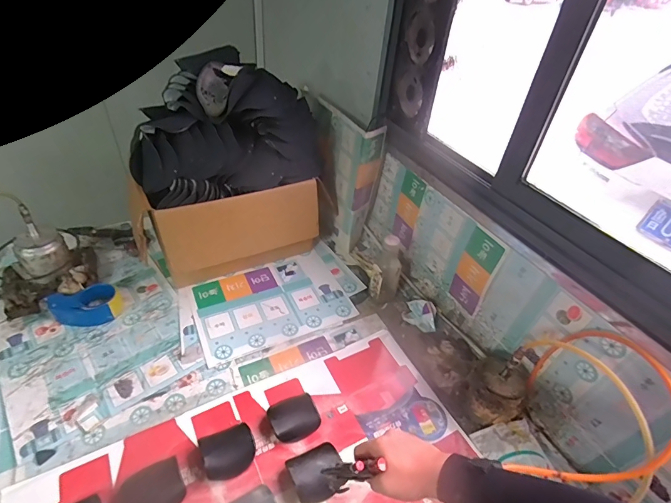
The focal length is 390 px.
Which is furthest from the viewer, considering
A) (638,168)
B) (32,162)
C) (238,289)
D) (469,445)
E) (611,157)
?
(611,157)

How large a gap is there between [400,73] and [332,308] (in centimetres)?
64.4

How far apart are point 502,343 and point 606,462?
0.271 metres

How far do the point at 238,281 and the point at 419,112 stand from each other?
66.4cm

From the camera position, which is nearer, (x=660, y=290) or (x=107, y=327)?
(x=660, y=290)

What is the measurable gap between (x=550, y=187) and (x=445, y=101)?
174.7 cm

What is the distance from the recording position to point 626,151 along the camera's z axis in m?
2.087

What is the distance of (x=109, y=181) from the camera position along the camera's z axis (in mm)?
1783

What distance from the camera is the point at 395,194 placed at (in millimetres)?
1108

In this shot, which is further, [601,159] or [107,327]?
[601,159]

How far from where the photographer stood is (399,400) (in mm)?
848

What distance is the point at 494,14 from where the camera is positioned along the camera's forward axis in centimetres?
80.4

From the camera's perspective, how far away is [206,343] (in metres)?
0.930

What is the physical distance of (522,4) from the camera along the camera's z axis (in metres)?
0.707

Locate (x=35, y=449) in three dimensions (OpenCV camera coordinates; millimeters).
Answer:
(-558, 369, 721)

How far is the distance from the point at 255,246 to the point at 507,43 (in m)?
0.742

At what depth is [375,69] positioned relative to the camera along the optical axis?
1089 millimetres

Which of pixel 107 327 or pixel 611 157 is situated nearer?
pixel 107 327

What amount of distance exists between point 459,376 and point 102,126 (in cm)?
177.7

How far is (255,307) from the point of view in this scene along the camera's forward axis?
3.371ft

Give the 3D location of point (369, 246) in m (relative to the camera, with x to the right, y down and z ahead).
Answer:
(0.111, -0.015, 1.259)

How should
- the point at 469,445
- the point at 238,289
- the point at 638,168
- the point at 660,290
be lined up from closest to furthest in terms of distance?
the point at 660,290 → the point at 469,445 → the point at 238,289 → the point at 638,168

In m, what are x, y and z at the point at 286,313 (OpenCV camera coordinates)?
(-0.127, 0.162, 1.018)
